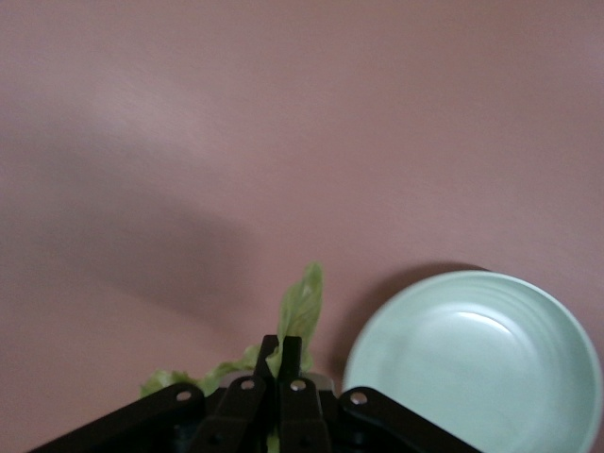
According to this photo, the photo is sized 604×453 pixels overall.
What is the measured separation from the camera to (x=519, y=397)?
302 millimetres

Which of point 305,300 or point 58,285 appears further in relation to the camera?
point 58,285

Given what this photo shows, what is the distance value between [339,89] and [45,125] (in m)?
0.245

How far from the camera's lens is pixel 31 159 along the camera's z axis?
0.303 meters

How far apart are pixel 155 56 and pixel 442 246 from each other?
0.927ft

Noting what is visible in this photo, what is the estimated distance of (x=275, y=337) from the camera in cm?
15.9

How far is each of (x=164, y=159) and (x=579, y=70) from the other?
0.343 metres

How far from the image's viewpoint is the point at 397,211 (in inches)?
11.85

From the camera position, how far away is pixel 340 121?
297 mm

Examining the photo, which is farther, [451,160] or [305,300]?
[451,160]

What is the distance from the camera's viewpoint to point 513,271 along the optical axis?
30.2 centimetres

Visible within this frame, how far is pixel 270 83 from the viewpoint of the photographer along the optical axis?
0.296 m

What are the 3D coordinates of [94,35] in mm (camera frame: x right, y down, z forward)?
(-172, -160, 296)

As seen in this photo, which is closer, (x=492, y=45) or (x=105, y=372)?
(x=492, y=45)

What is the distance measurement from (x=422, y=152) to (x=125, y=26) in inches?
10.35

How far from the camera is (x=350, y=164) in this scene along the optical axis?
29.9cm

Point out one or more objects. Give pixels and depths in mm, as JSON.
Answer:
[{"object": "lettuce", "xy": [299, 310], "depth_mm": 158}, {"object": "green plate", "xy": [477, 364], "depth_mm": 301}]

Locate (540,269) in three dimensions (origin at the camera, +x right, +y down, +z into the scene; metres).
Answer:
(0.196, 0.032, 0.302)
